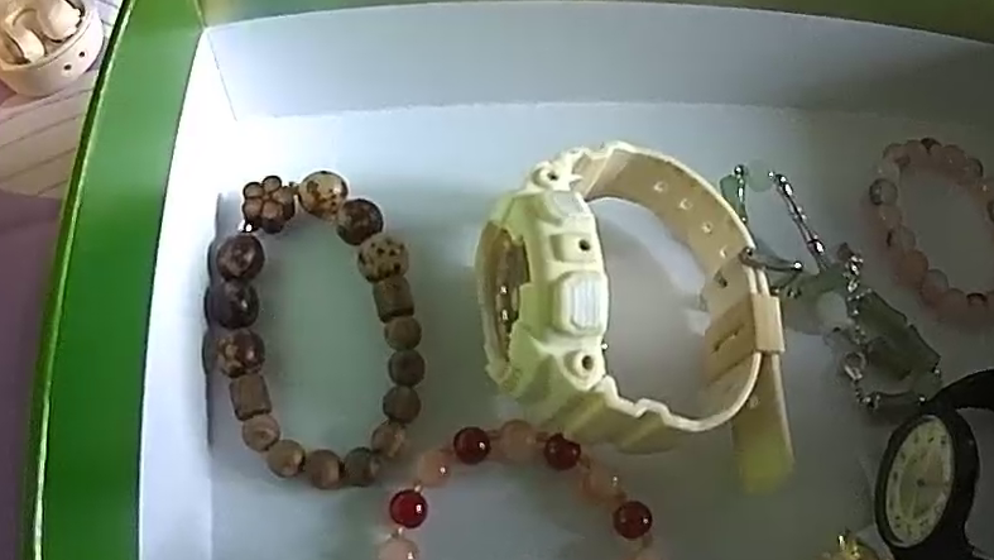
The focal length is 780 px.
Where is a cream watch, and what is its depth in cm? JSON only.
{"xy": [539, 266], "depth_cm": 13.5}
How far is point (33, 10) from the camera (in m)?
0.184
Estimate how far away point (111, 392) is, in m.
0.110
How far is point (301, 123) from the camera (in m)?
0.187
